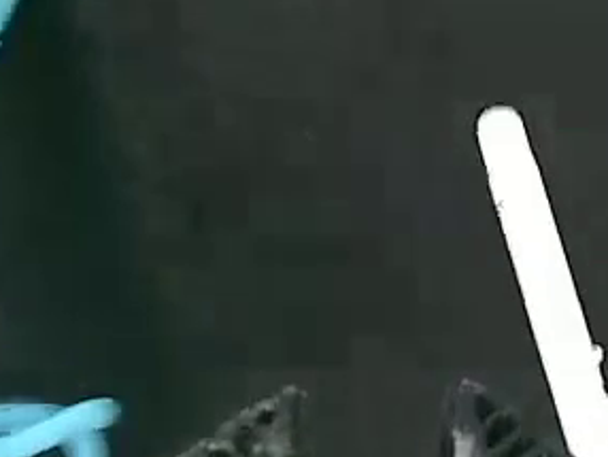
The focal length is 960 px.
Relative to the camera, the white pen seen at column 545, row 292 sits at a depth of 9in.
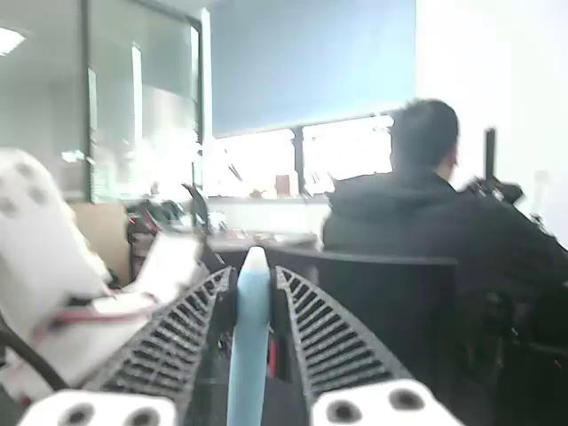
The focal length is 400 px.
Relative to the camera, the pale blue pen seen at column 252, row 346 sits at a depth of 5in.
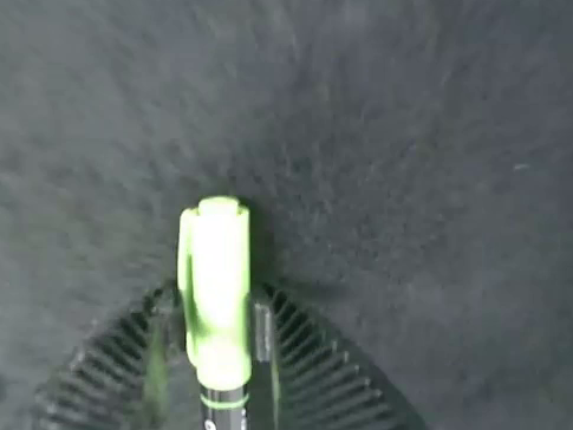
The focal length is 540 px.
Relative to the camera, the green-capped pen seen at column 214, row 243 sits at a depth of 4in.
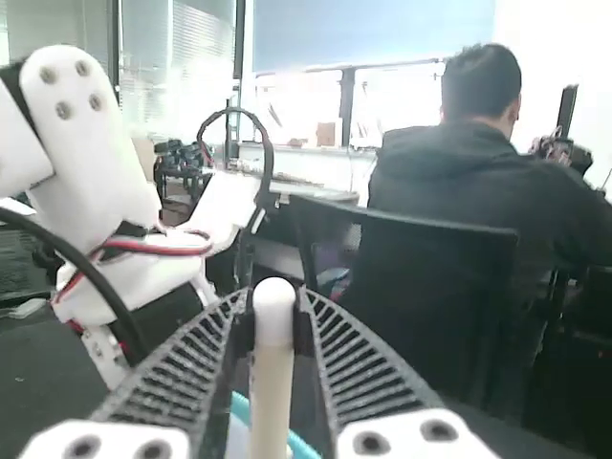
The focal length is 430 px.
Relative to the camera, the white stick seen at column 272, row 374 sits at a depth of 5in.
